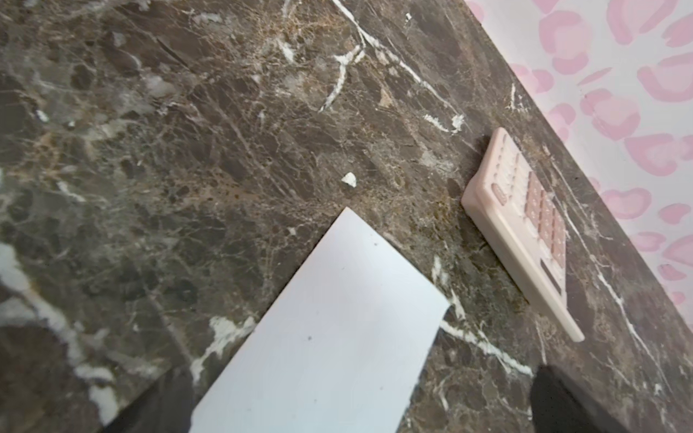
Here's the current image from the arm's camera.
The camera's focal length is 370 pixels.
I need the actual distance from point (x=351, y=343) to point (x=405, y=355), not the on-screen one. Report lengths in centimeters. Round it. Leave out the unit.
4
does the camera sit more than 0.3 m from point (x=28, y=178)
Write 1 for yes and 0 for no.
0
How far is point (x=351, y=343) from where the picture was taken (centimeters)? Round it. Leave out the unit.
20
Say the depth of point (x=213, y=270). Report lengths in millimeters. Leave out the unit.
166
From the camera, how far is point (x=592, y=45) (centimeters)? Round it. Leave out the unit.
39
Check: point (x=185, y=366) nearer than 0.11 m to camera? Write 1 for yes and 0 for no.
0
